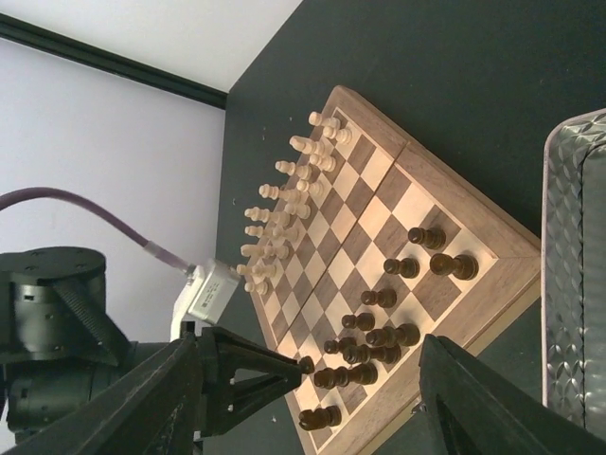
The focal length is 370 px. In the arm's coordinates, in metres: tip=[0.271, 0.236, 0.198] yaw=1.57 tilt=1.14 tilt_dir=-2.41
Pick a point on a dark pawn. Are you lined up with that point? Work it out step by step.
Dark pawn: at (464, 267)
Spot straight below the gripper: (601, 347)
Offset right in the picture ≈ -0.054 m
Offset up in the picture ≈ 0.048 m
Picture right, in the arm's axes = (cos(yaw), sin(yaw)) = (cos(1.57), sin(1.57)) = (0.001, 1.000)
Picture up, in the arm's axes = (-sin(yaw), cos(yaw)) = (-1.000, 0.001)
Move = offset right * picture right + offset up * picture up = -0.054 * (0.001, 1.000) + 0.048 * (-1.000, 0.001) = (-0.048, -0.054) m
Target = tip + move = (0.271, 0.236) + (-0.048, -0.054) = (0.223, 0.182) m
Length of the move = sqrt((-0.048)^2 + (-0.054)^2) = 0.072 m
Lined up (within 0.02 m)? 0.072 >= 0.02, so no
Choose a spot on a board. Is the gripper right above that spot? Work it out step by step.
Board: at (392, 187)
Spot straight below the gripper: (601, 347)
Offset right in the picture ≈ -0.115 m
Offset up in the picture ≈ 0.126 m
Picture right, in the arm's axes = (cos(yaw), sin(yaw)) = (cos(1.57), sin(1.57)) = (0.001, 1.000)
Picture up, in the arm's axes = (-sin(yaw), cos(yaw)) = (-1.000, 0.001)
Move = offset right * picture right + offset up * picture up = -0.115 * (0.001, 1.000) + 0.126 * (-1.000, 0.001) = (-0.126, -0.115) m
Target = tip + move = (0.271, 0.236) + (-0.126, -0.115) = (0.145, 0.121) m
Length of the move = sqrt((-0.126)^2 + (-0.115)^2) = 0.171 m
Lined up (within 0.02 m)? 0.171 >= 0.02, so no
